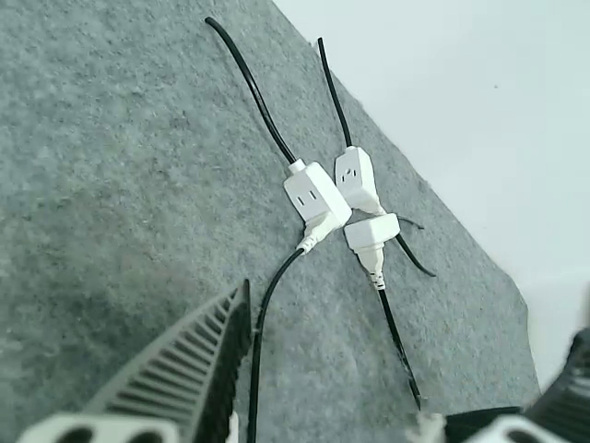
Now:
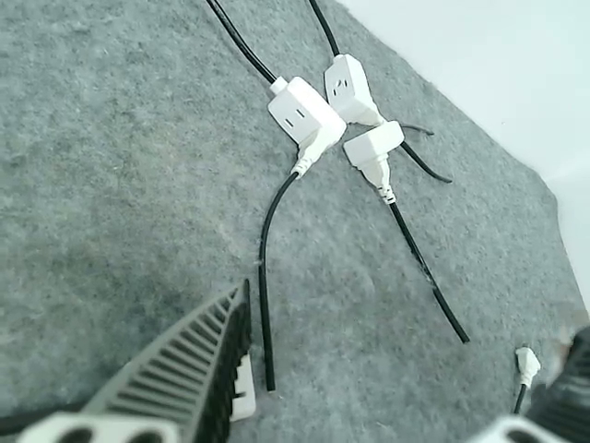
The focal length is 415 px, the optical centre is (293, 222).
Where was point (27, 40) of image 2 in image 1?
[90, 94]
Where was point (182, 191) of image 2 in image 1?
[199, 251]
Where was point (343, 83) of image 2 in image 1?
[352, 172]
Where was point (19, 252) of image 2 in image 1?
[46, 289]
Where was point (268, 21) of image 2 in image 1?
[294, 107]
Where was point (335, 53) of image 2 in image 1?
[347, 144]
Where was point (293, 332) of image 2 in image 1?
[277, 406]
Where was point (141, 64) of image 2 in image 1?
[182, 129]
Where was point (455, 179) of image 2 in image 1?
[439, 274]
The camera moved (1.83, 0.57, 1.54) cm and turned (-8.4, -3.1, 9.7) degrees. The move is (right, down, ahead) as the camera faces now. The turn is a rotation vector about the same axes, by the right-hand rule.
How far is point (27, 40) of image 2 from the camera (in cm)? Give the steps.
In image 1: (90, 94)
Lens distortion: small
Corrected for the turn = (90, 94) rotated by (8.4, 3.1, -9.7) degrees = (83, 65)
Shift in x = 83 - 27 = 56 px
Pixels from centre = 83 - 293 = -210 px
Depth = (focal length * move right - pixels from centre * move ahead) / shift = (415 * 1.83 - (-210) * 1.54) / 56 = (759.45 - (-323.4)) / 56 = 1082.85 / 56 = 19.3 cm
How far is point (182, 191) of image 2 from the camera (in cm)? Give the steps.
In image 1: (199, 251)
Lens distortion: small
Corrected for the turn = (199, 251) rotated by (8.4, 3.1, -9.7) degrees = (223, 204)
Shift in x = 223 - 182 = 41 px
Pixels from centre = 223 - 293 = -70 px
Depth = (focal length * move right - pixels from centre * move ahead) / shift = (415 * 1.83 - (-70) * 1.54) / 41 = (759.45 - (-107.8)) / 41 = 867.25 / 41 = 21.2 cm
